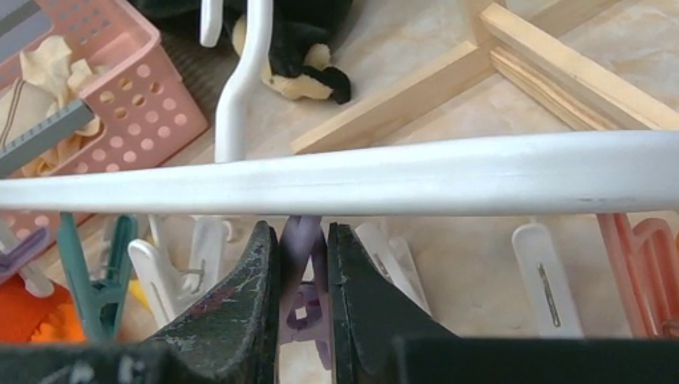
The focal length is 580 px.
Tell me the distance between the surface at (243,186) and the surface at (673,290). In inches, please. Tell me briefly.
Roughly 4.4 inches.
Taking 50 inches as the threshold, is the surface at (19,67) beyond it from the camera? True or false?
false
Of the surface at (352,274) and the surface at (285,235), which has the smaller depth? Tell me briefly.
The surface at (352,274), it seems.
